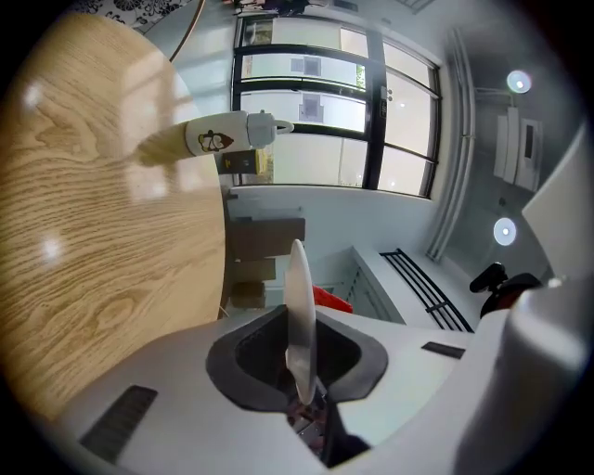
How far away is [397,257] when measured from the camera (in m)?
2.68

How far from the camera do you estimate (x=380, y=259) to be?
2.35m

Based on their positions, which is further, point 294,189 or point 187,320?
point 294,189

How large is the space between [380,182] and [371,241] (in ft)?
4.03

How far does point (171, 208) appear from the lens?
0.613 ft

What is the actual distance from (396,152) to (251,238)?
3.23m

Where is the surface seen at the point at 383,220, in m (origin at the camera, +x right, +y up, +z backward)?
(1.767, 0.323, -2.493)

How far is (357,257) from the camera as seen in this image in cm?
251.6

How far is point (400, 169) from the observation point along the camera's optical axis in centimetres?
233.4

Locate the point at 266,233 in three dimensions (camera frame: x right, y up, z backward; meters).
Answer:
(-0.443, 0.053, -2.215)

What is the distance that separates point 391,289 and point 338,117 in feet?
9.48

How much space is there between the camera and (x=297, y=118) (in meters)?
1.88

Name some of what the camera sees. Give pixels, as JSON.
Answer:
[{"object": "watermelon", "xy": [333, 300]}]

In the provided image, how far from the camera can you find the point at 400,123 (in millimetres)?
1890

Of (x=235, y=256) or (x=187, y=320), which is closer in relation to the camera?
(x=187, y=320)

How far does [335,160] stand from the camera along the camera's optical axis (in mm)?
2258

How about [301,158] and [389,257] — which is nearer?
[301,158]

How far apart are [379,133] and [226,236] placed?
10.589 feet
